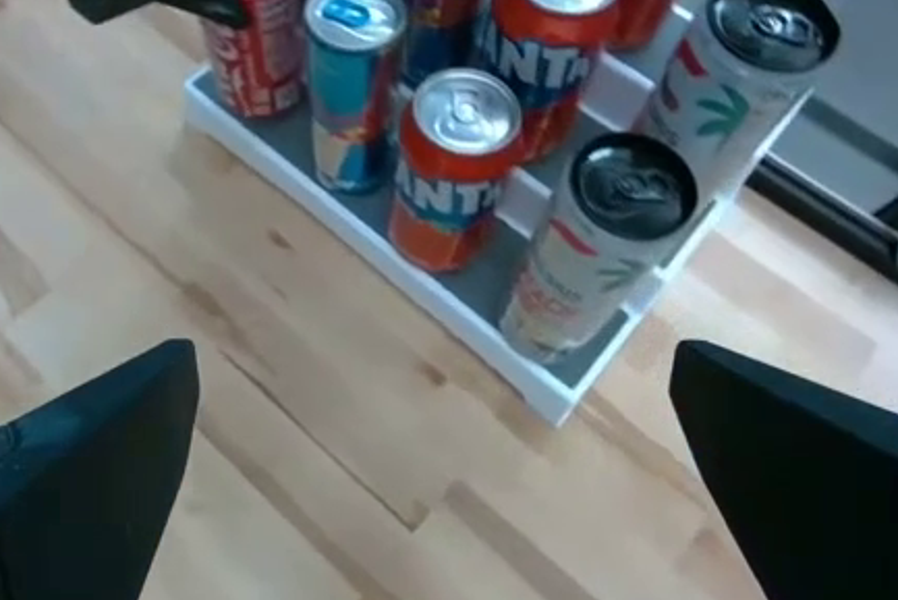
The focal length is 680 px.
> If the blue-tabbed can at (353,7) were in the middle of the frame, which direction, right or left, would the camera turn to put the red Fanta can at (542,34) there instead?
Right.
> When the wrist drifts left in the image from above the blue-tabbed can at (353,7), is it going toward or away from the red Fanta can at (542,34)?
Away from.
